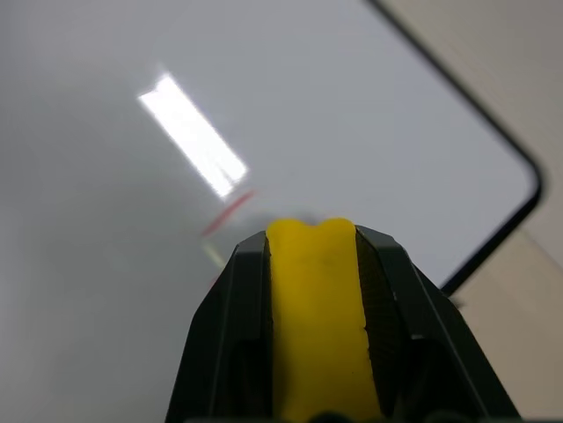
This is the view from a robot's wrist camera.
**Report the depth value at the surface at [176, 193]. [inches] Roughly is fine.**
5 inches

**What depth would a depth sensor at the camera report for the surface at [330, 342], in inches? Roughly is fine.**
3 inches

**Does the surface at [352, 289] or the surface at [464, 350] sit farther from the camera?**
the surface at [352, 289]

